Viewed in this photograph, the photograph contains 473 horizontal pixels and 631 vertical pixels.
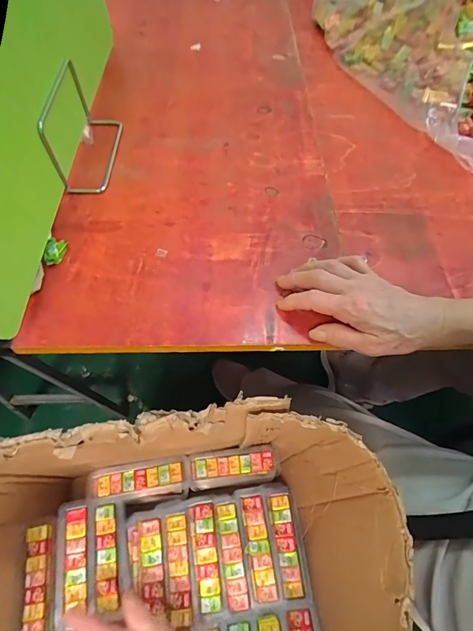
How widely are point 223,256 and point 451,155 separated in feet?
1.173

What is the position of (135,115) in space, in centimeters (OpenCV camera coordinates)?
(-15.2, -29.9, 53.3)

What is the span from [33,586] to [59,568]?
0.033 metres

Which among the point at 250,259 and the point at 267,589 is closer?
the point at 250,259

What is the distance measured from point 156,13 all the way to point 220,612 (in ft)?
3.272

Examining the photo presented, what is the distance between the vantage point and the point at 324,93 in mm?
543

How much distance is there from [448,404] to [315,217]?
0.498m

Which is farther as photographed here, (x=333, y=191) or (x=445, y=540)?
(x=333, y=191)

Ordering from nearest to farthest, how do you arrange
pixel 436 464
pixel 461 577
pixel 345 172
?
1. pixel 461 577
2. pixel 436 464
3. pixel 345 172

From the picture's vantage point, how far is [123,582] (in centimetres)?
45.9

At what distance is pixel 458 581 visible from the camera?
14.07 inches

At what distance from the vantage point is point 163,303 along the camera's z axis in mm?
373

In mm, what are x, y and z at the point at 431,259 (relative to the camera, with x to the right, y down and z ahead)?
(221, -64, 404)

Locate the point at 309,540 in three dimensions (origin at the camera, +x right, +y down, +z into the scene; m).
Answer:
(0.099, 0.306, 0.483)

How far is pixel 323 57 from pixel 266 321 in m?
0.524

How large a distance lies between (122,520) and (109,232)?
39.0 centimetres

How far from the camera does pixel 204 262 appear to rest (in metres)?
0.397

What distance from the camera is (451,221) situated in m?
0.439

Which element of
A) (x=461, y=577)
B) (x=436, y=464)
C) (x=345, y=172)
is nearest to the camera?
(x=461, y=577)

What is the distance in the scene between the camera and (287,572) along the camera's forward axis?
0.477m

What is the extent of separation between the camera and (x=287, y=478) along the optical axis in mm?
555

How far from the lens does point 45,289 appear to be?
37.8cm

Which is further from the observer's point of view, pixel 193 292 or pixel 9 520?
pixel 9 520
